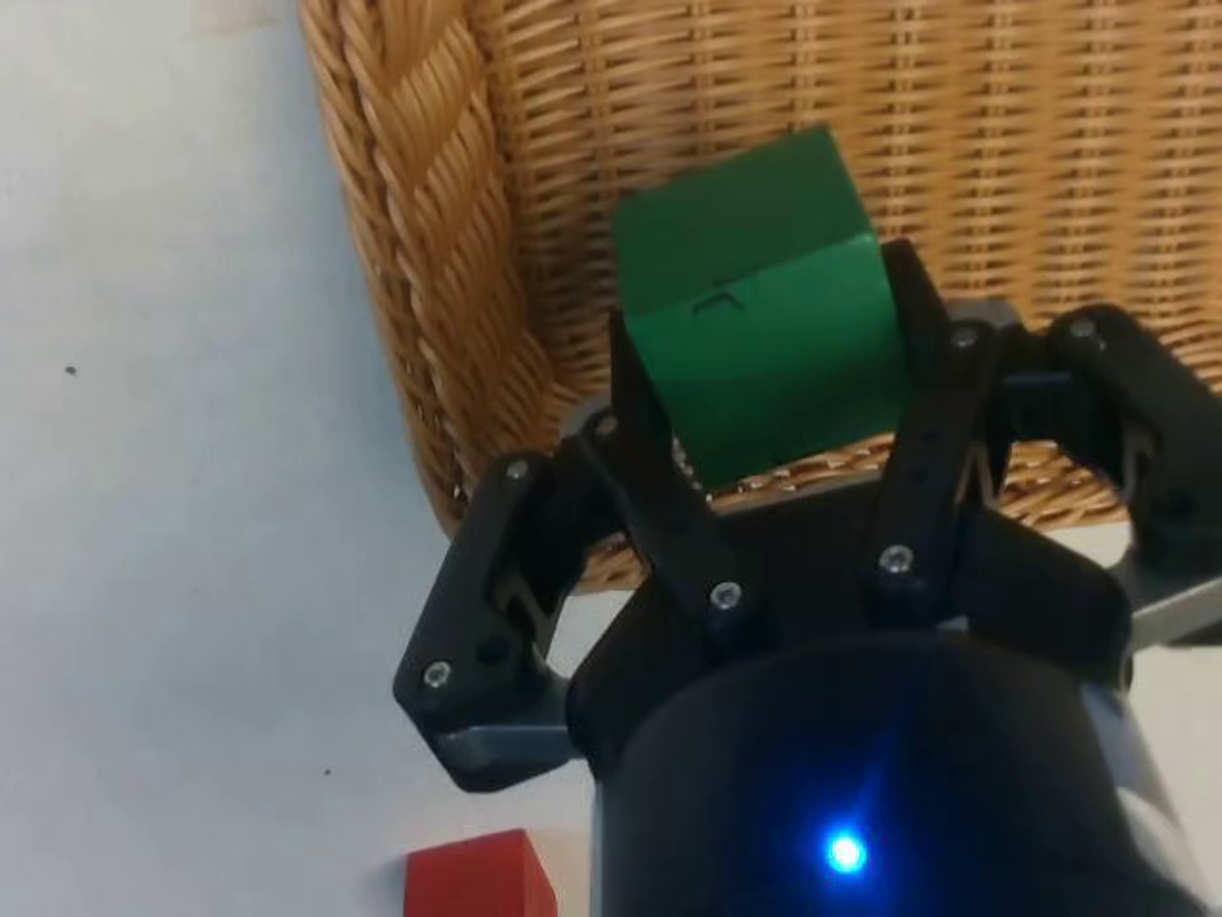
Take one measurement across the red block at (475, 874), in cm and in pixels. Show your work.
Actual span: about 5.5 cm
Opposite edges: (407, 874), (545, 874)
Span in the image = 545 - 407 = 138 px
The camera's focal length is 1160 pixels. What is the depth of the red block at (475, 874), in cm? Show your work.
Depth = focal length * actual span / span in the image = 1160 * 5.5 / 138 = 46.2 cm
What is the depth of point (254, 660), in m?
0.409
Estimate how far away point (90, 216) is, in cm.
31.3
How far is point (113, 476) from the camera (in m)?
0.361
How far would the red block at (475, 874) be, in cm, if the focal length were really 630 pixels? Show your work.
Depth = focal length * actual span / span in the image = 630 * 5.5 / 138 = 25.1 cm
